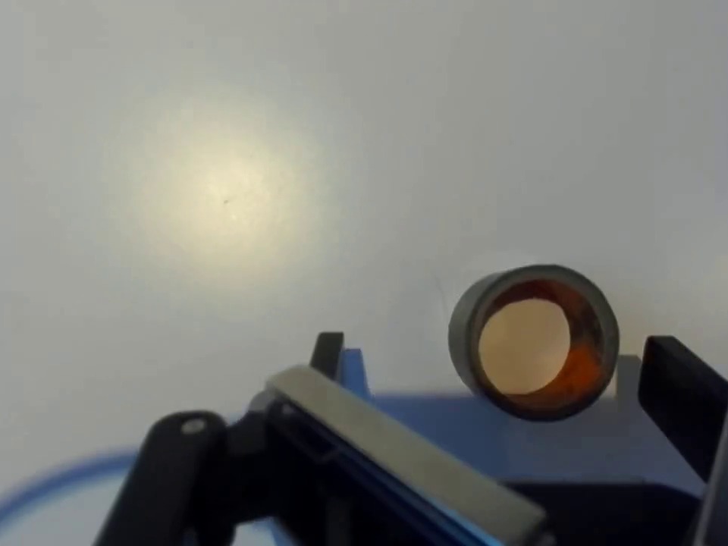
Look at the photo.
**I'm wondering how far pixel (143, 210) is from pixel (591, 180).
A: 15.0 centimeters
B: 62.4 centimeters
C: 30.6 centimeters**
A: 15.0 centimeters

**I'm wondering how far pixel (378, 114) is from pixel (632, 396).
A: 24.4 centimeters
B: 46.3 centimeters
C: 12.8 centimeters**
C: 12.8 centimeters

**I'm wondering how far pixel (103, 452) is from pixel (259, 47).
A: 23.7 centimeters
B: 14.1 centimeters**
B: 14.1 centimeters

